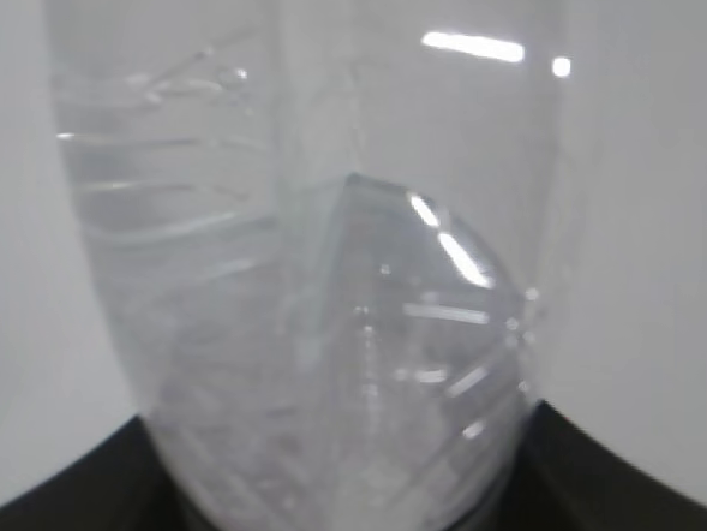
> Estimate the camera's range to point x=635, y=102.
The distance from the camera to point x=635, y=102 is 34.6 cm.
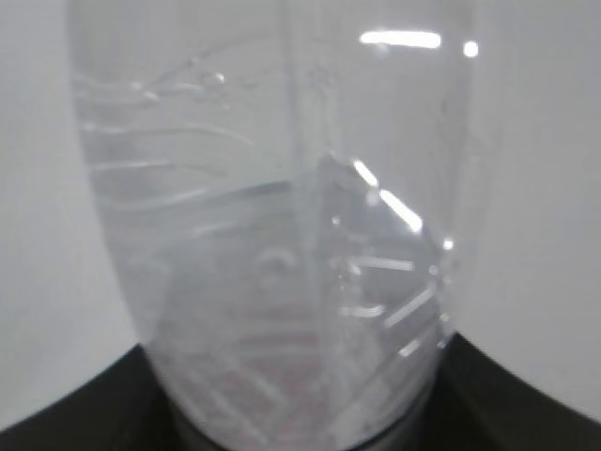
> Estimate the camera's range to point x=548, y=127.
The distance from the camera to point x=548, y=127 is 33.3 cm.
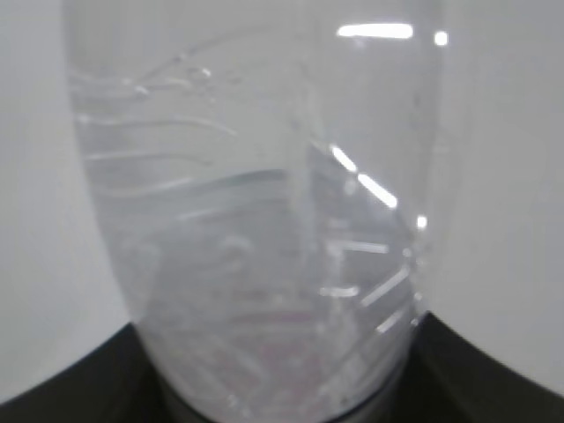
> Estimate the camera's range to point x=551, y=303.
The distance from the camera to point x=551, y=303 is 29.2 cm.
